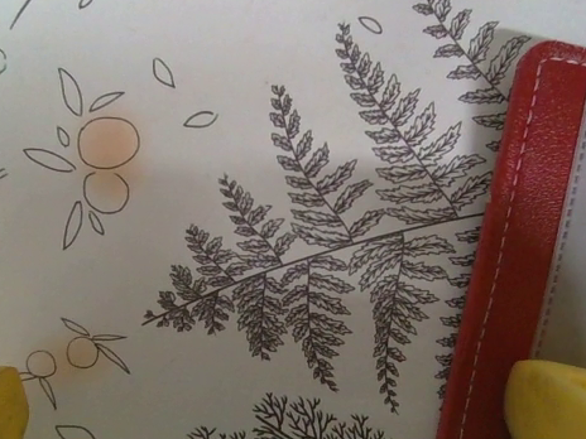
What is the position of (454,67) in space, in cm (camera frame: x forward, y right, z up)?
(9.9, 3.2, 3.0)

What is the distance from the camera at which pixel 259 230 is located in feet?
0.325

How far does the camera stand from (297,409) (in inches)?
3.95

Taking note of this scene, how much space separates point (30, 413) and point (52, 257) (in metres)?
0.033

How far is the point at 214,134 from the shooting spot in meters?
0.098

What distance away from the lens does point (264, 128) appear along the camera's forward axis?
0.323 feet

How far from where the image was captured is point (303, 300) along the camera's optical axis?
3.93 inches

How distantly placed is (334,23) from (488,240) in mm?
52

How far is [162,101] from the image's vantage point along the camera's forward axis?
0.321ft

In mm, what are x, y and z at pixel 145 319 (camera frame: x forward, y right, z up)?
(99, -30, -20)

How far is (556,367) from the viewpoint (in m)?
0.090

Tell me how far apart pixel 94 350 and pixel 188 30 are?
68 mm

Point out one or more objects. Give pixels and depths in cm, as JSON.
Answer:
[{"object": "card holder", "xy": [488, 281], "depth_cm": 9.8}]

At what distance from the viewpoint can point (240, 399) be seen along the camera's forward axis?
0.100 meters
